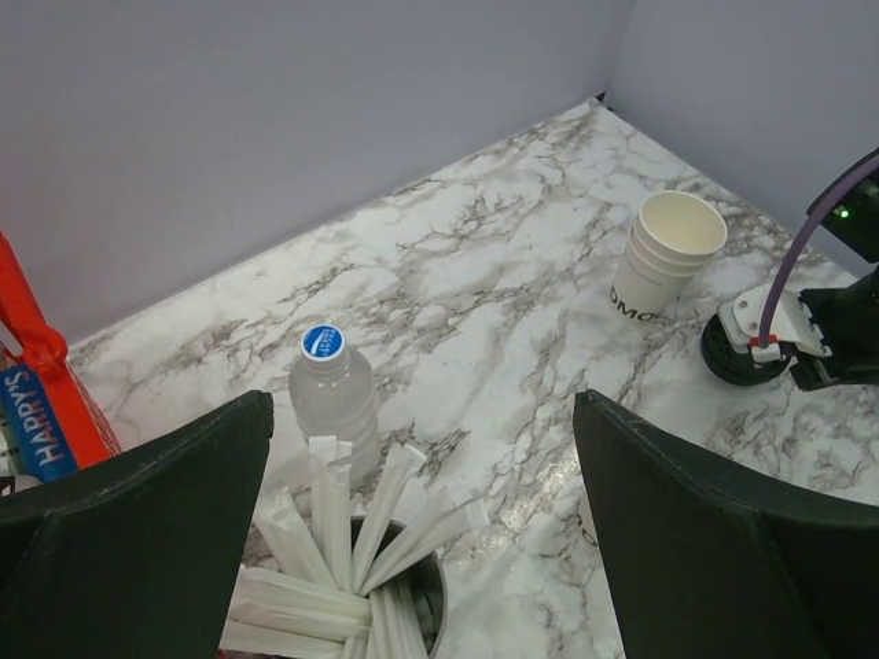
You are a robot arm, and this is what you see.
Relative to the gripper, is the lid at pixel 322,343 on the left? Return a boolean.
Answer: true
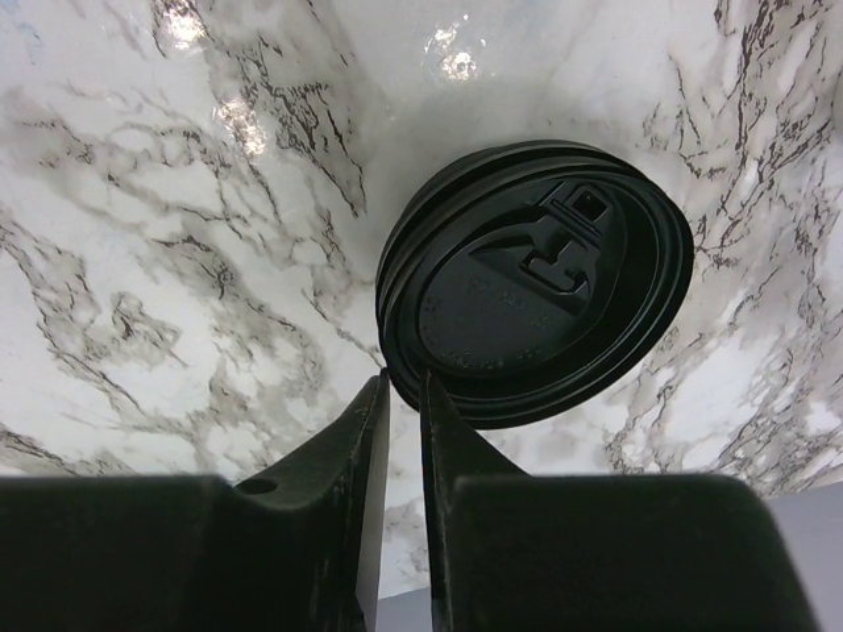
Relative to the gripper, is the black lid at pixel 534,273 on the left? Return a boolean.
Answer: false
